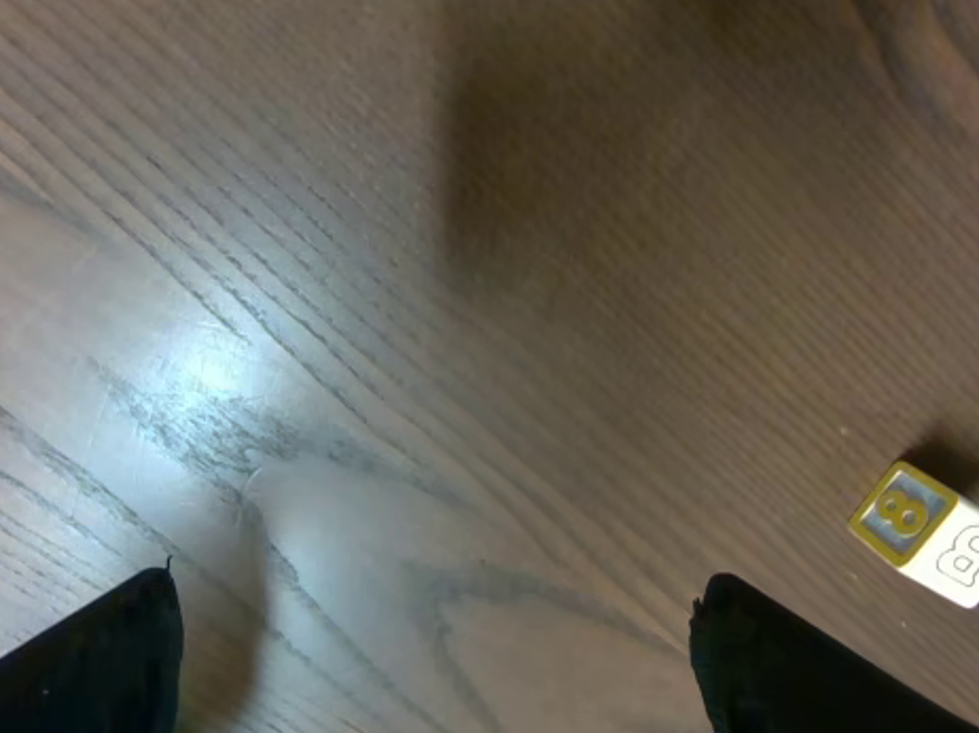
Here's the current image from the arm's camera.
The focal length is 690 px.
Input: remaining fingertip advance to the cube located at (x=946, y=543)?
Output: 94 mm
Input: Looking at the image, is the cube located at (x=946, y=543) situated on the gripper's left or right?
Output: right
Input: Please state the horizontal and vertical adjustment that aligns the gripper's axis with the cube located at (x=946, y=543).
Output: right: 156 mm, down: 69 mm
